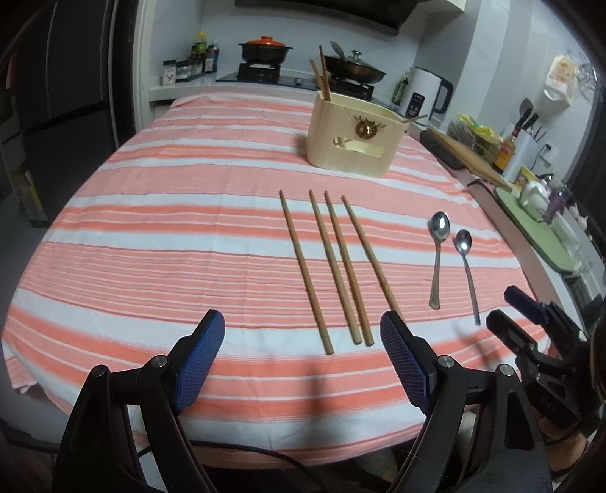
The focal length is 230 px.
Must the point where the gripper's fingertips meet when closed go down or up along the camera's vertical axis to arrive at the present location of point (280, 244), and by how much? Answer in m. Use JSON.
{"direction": "up", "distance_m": 0.042}

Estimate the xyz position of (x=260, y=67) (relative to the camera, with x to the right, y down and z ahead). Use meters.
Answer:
(-0.182, -0.820, 0.798)

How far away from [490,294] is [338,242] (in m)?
0.261

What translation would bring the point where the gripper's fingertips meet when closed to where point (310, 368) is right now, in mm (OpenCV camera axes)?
(8, 60, 42)

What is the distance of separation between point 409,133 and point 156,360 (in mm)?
995

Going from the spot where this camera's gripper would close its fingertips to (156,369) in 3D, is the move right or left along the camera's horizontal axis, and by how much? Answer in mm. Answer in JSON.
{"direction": "left", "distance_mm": 50}

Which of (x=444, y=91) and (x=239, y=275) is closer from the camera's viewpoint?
(x=239, y=275)

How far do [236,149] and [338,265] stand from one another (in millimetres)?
299

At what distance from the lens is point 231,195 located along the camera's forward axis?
30.4 cm

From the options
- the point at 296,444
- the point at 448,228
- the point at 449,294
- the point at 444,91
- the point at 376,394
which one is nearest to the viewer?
the point at 296,444

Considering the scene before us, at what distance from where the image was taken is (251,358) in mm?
170

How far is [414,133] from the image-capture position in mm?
742

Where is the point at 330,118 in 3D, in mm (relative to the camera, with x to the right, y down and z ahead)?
(48, -215, 336)

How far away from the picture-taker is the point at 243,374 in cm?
15.9

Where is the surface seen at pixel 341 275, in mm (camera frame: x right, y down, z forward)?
(44, 26, 247)

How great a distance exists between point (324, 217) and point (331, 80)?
1.035m

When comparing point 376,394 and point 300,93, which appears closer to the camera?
point 376,394

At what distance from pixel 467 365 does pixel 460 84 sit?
113.7 cm

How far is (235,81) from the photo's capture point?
707mm

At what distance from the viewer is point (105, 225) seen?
0.225m

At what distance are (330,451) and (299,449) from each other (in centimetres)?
2.4

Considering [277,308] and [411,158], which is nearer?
[277,308]

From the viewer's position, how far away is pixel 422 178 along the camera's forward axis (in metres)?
0.486

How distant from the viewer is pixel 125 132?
62.9cm

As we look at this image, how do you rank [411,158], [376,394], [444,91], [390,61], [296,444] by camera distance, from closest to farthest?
[296,444] → [376,394] → [411,158] → [444,91] → [390,61]

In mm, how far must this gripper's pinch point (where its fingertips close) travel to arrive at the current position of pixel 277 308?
81

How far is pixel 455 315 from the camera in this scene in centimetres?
23.5
